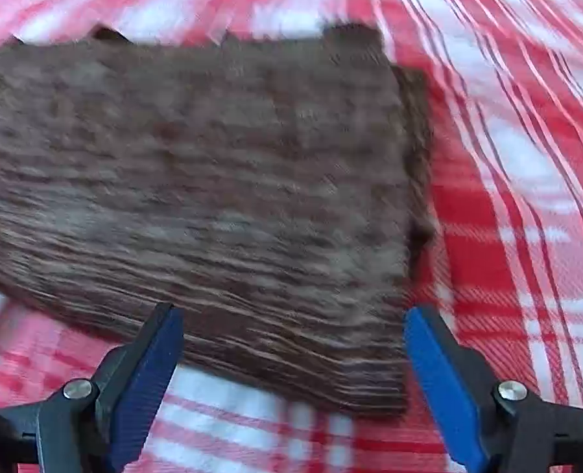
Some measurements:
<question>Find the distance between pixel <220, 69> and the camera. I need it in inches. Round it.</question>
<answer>11 in</answer>
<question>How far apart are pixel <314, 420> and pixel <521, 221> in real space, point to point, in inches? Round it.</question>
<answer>6 in</answer>
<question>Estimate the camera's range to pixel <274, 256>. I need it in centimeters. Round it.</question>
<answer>18 cm</answer>
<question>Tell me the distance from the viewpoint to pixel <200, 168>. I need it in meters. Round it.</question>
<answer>0.22 m</answer>
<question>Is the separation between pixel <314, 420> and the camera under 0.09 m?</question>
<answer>Nope</answer>
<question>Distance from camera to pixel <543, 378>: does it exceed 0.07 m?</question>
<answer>Yep</answer>
